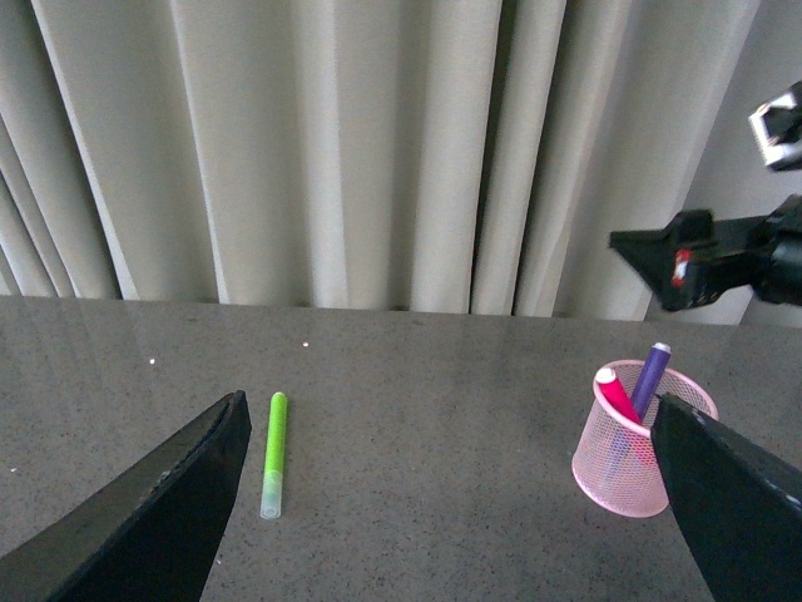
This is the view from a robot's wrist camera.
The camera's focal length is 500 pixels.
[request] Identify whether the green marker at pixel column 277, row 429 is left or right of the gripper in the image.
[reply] left
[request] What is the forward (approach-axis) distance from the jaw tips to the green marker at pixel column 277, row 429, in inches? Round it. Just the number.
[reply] 10
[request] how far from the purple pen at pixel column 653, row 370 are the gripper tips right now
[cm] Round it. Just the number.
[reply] 33
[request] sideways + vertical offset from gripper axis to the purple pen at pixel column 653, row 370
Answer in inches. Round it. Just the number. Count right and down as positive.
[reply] (7, 6)
